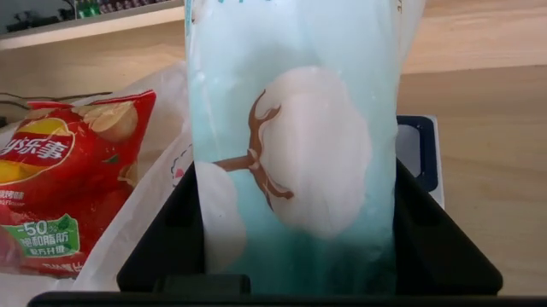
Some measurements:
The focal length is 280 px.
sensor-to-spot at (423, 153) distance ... 23.9 centimeters
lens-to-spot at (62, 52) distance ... 62.0 centimeters
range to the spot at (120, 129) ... 28.6 centimeters
